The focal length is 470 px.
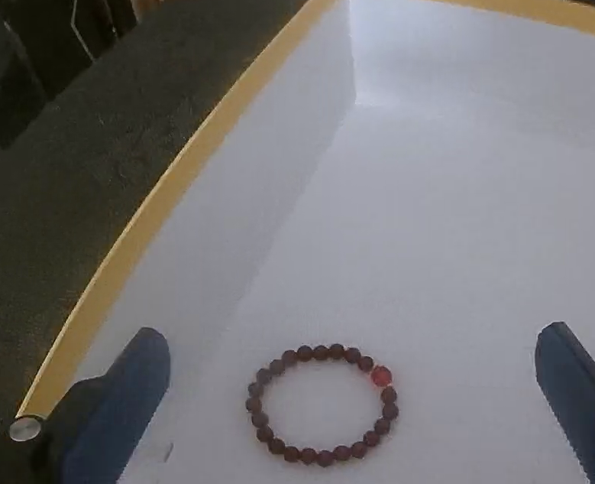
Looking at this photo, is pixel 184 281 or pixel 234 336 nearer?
pixel 184 281

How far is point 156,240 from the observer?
16.3 centimetres

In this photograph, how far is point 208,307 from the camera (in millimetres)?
213

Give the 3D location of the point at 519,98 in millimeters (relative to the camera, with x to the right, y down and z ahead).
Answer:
(138, -89, 260)

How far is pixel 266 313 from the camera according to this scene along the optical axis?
24.1 centimetres

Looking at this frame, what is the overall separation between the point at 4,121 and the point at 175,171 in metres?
1.096

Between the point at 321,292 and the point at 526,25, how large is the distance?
0.187 meters

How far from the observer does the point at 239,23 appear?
0.423 metres

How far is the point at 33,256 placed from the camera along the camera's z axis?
0.288 meters

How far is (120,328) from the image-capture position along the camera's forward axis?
6.10 inches

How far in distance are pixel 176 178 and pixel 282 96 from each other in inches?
3.29

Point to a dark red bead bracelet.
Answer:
(381, 375)

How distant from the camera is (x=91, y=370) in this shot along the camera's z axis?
144 millimetres

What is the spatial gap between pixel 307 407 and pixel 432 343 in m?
0.068

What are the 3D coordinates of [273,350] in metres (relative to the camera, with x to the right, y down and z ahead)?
(-0.012, 0.054, 0.229)

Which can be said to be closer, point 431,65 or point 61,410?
point 61,410

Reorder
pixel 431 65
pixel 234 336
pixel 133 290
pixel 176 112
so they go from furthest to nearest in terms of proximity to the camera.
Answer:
pixel 176 112
pixel 431 65
pixel 234 336
pixel 133 290

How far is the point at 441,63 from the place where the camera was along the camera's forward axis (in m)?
0.267
